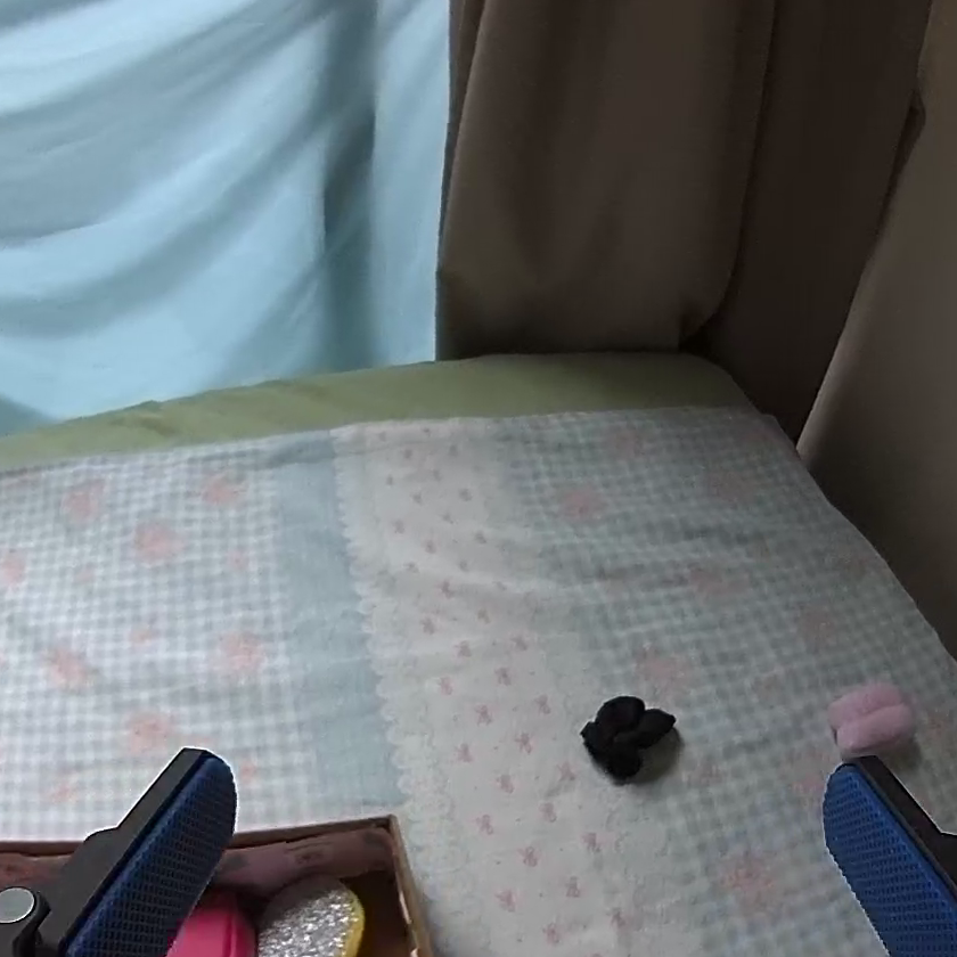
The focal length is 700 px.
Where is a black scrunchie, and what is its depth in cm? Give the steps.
Location: (627, 735)
Endpoints: (596, 767), (646, 707)
Apparent size = sqrt((646 - 596)**2 + (767 - 707)**2) = 78 px
Physical size ~ 6.1 cm
Distance = focal length * physical size / apparent size = 700 * 6.1 / 78 = 54.7 cm
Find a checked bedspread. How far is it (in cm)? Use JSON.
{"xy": [328, 603], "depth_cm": 60.5}
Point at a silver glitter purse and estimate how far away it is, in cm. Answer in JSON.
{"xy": [303, 942], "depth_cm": 36.5}
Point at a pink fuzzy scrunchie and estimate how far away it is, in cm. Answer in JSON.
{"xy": [870, 717], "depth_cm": 53.0}
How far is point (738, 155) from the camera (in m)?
0.717
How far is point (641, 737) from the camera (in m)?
0.524
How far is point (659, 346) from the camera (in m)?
0.932
